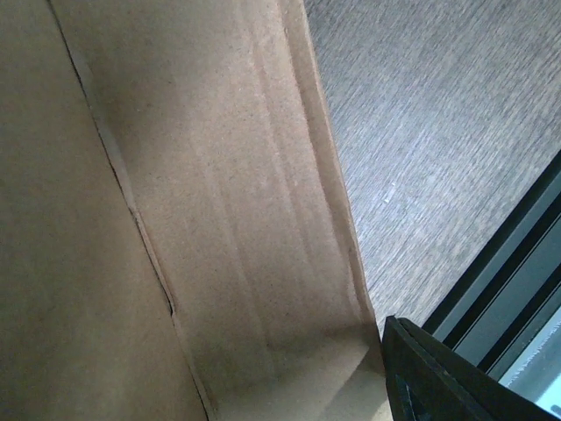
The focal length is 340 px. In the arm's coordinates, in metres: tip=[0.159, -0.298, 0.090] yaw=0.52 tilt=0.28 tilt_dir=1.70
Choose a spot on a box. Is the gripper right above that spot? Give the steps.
Box: pixel (184, 278)
Going straight down, the gripper lands at: (286, 338)
Offset right in the picture ≈ -0.025 m
Offset up in the picture ≈ 0.022 m
Picture right, in the arm's axes = (cos(yaw), sin(yaw)) = (cos(0.52), sin(0.52)) = (0.868, 0.497)
Picture up, in the arm's axes = (-sin(yaw), cos(yaw)) = (-0.497, 0.868)
Move = offset right × picture right + offset up × picture up = -0.025 × (0.868, 0.497) + 0.022 × (-0.497, 0.868) = (-0.033, 0.007) m
New position = tip + move = (0.159, -0.298) + (-0.033, 0.007) = (0.126, -0.291) m
Length of the move = √((-0.033)² + 0.007²) = 0.034 m
Lined up (within 0.02 m)? 0.034 ≥ 0.02, so no
